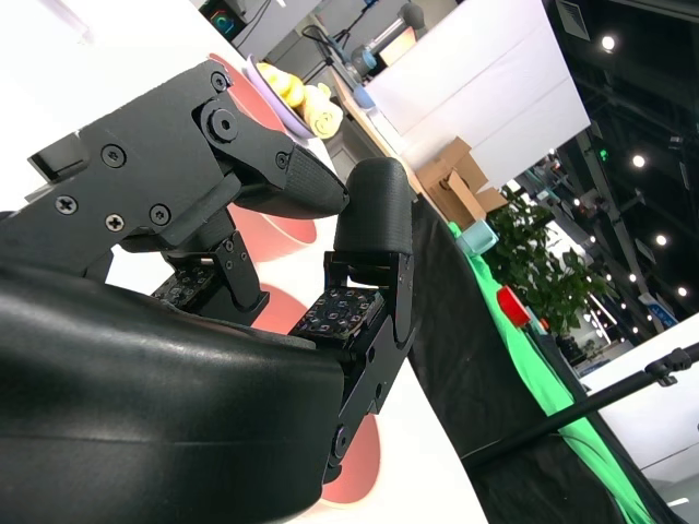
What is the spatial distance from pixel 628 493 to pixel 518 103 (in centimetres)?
194.9

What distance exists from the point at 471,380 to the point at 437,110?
5.315 feet

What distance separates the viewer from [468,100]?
214.8 centimetres

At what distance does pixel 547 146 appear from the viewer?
2.386m

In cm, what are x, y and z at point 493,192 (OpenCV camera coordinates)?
(76.1, -39.2, 233.1)

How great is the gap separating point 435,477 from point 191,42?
0.713 m

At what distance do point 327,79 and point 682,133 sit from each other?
312.8 cm

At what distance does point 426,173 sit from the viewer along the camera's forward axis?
7.152 feet

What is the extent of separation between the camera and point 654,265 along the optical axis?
4.471 meters

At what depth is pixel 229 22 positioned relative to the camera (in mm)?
2093

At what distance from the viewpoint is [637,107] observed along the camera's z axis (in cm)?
358.2

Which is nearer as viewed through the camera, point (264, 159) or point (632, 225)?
point (264, 159)

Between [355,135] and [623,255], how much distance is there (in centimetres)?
395.3

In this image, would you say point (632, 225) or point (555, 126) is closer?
point (555, 126)

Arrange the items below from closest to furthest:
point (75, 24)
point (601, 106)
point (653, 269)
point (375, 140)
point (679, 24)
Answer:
point (75, 24), point (375, 140), point (679, 24), point (601, 106), point (653, 269)

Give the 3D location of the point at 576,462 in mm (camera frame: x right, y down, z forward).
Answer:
(384, 339, 732)

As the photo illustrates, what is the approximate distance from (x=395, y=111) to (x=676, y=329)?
155.4cm

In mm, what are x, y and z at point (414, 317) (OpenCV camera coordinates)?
(148, 125, 1035)

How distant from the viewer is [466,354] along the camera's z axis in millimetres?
927

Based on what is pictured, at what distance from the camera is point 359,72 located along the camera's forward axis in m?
2.198

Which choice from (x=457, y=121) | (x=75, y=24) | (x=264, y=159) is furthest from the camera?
(x=457, y=121)

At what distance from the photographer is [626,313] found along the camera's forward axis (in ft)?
14.788

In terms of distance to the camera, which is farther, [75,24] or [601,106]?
[601,106]
